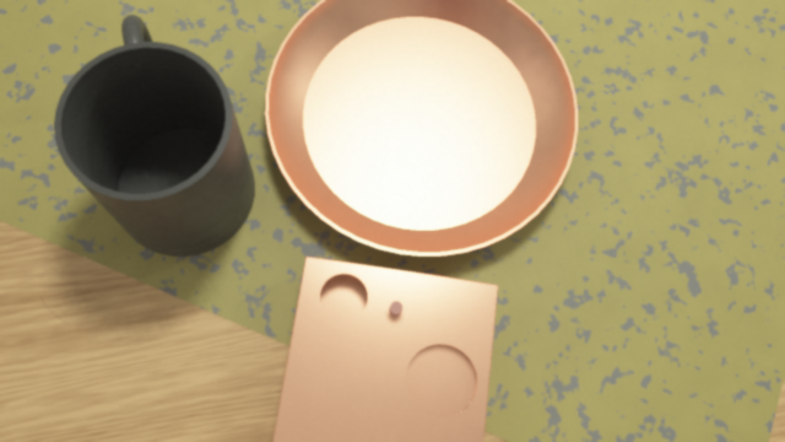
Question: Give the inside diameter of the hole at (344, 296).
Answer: 2.5 cm.

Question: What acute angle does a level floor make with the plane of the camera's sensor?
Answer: 18°.

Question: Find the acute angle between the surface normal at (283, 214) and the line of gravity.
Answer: 0°.

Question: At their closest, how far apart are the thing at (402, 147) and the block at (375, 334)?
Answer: 1.1 cm.

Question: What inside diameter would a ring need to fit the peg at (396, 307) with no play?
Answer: 0.7 cm.

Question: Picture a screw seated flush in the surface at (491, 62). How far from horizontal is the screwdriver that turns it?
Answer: 90°.

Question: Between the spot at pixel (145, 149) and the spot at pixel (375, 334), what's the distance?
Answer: 17.2 cm.

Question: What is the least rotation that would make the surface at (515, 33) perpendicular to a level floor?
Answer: 48°.

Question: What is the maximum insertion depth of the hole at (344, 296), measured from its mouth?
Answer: 1.3 cm.

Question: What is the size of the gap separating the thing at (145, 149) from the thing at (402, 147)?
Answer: 1.4 cm.

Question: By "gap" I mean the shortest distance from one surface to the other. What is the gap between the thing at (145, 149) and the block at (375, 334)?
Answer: 4.5 cm.

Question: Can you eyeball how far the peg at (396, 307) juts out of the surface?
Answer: 0.6 cm.

